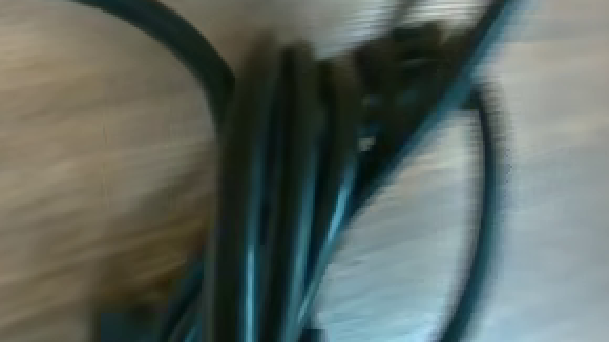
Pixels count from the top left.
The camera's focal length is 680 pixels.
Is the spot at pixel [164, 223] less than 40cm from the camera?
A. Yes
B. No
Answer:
A
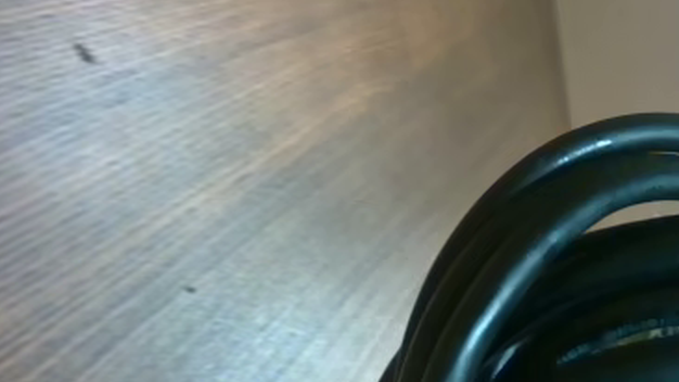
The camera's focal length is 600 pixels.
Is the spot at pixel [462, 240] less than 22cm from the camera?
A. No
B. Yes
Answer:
B
